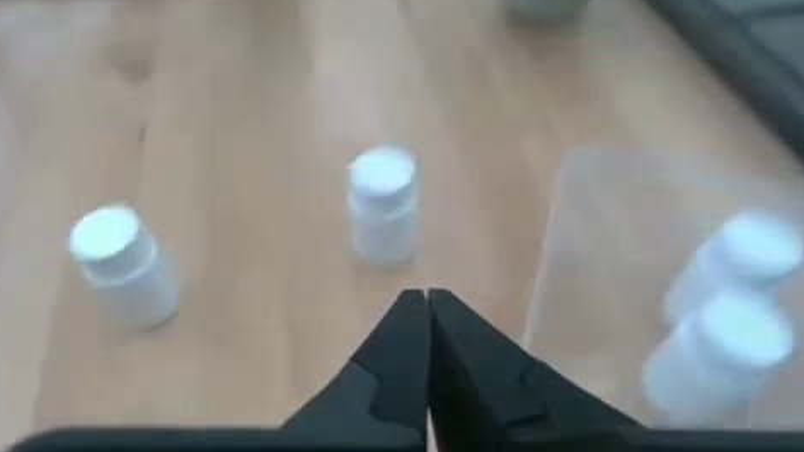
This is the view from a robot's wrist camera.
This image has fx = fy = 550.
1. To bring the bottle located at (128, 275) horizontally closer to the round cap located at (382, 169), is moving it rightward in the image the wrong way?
no
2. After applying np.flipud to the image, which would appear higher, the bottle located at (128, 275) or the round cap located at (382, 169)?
the bottle
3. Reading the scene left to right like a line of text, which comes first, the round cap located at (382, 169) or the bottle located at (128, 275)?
the bottle
